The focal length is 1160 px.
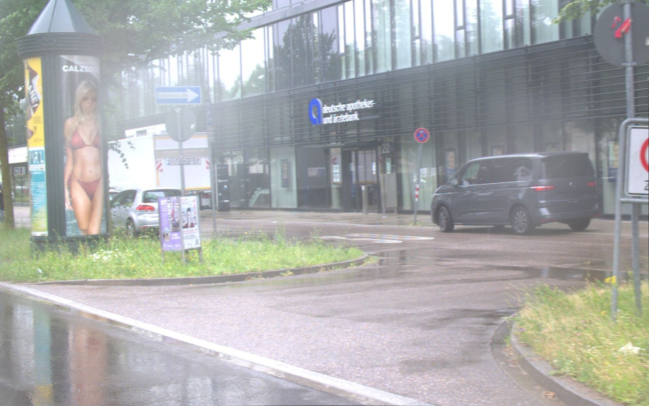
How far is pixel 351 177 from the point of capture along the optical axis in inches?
2022

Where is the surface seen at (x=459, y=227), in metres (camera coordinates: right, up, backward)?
(3.48, -0.73, -29.45)

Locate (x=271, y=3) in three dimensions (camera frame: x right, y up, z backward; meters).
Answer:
(-1.18, 4.46, -26.67)

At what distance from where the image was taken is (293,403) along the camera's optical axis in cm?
821

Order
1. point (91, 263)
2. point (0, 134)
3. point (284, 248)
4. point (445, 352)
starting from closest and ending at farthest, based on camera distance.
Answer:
point (445, 352), point (91, 263), point (284, 248), point (0, 134)

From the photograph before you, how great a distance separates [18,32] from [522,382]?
24220 mm

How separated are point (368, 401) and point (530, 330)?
9.45ft

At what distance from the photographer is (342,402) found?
329 inches

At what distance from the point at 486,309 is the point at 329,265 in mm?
6542

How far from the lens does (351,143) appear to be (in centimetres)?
4391

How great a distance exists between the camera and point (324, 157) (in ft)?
157

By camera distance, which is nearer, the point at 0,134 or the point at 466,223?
the point at 466,223

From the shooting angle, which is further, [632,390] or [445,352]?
[445,352]

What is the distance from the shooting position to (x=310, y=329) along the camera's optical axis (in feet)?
39.4

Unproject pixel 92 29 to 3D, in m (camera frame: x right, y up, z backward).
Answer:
(-4.40, 3.21, -22.18)

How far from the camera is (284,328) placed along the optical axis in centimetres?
1211

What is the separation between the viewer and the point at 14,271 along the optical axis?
19756mm

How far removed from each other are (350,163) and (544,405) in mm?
43519

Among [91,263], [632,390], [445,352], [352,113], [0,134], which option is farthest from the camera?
[352,113]

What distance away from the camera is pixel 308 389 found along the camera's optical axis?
28.6 ft

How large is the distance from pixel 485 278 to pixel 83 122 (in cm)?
880

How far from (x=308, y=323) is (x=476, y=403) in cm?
479

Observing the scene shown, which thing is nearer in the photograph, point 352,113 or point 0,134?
point 0,134
